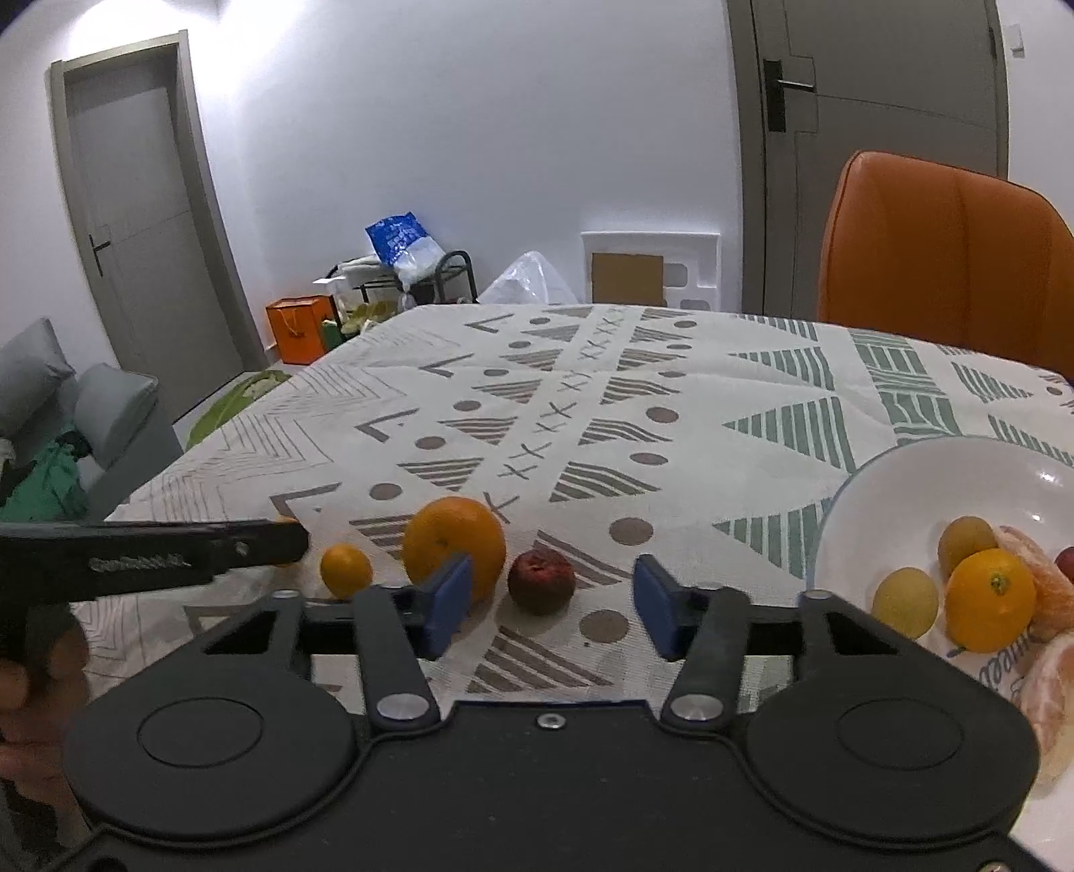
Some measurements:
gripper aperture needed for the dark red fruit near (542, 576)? About 1.0 inches
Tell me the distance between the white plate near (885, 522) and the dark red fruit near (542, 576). About 5.4 inches
